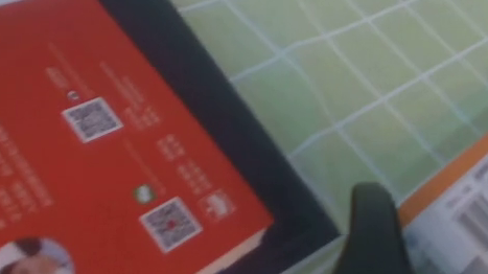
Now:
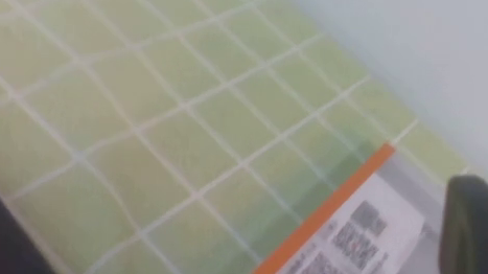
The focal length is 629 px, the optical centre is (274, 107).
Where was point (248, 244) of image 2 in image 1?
[432, 147]
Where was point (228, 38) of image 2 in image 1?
out of view
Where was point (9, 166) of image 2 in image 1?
[225, 56]
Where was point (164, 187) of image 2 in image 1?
[354, 89]
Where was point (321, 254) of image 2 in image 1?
out of view
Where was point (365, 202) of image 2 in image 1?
out of view
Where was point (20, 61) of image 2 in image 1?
out of view
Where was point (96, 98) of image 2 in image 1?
[291, 6]
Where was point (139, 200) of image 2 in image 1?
[333, 97]
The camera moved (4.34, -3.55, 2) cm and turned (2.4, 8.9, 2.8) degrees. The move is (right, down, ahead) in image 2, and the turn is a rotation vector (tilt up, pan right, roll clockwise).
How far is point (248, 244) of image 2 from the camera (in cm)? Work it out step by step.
In image 1: (432, 147)
Lens distortion: small
Corrected for the turn = (432, 147) rotated by (-2.4, -8.9, -2.8) degrees = (334, 167)
Disparity in x = 334 − 248 = 86 px
Pixels from centre = 334 − 274 = 60 px
Depth = (focal length × move right − pixels from centre × move ahead) ÷ disparity = (629 × 4.34 − 60 × 2) ÷ 86 = (2729.86 − 120) ÷ 86 = 2609.86 ÷ 86 = 30.3 cm
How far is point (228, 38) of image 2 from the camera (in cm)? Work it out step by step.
In image 1: out of view, so can't triangulate
Estimated depth ≈ 40.1 cm
